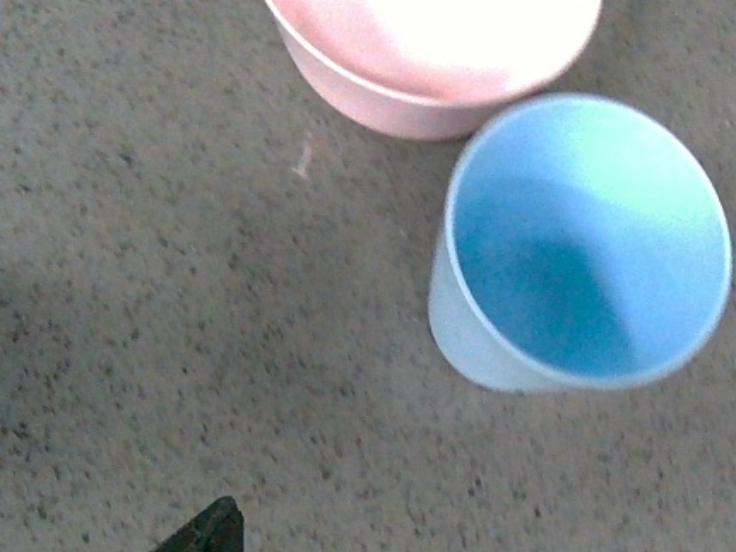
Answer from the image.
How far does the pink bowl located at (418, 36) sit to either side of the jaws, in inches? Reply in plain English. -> The left-right offset of the pink bowl located at (418, 36) with respect to the end effector is 1.1 in left.
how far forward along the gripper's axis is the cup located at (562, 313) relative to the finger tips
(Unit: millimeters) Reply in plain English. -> The along-axis distance from the fingertips to the cup located at (562, 313) works out to 148 mm.
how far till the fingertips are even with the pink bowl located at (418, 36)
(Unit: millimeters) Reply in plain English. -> Looking down the gripper's axis, the fingertips are behind the pink bowl located at (418, 36) by 209 mm.
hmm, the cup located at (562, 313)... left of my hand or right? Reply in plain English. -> Aligning the TCP with the cup located at (562, 313) requires a shift to the right.
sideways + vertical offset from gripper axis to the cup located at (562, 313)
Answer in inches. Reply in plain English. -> Aligning the claw with the cup located at (562, 313) in gripper coordinates takes 1.0 in right and 1.6 in down.
